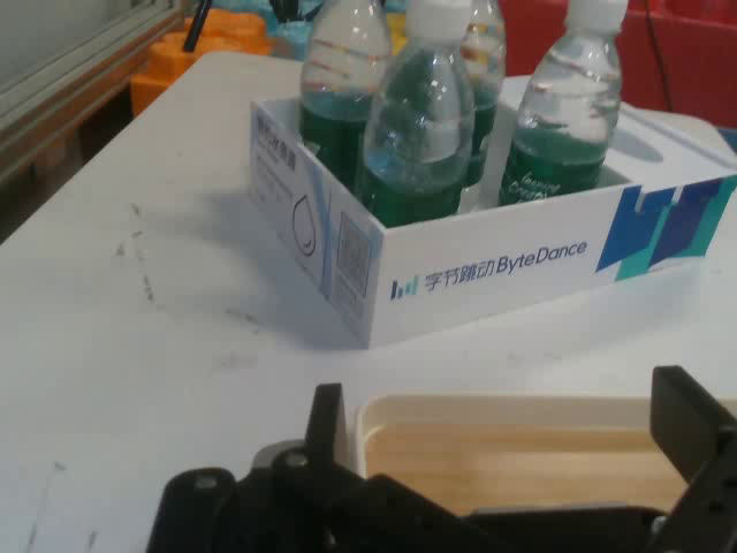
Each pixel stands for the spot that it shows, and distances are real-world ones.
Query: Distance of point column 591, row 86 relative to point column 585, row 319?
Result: 15 cm
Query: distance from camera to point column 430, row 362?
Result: 41 cm
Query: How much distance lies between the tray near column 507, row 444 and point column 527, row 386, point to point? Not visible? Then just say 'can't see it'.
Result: 7 cm
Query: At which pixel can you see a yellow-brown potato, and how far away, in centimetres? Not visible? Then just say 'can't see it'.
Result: can't see it
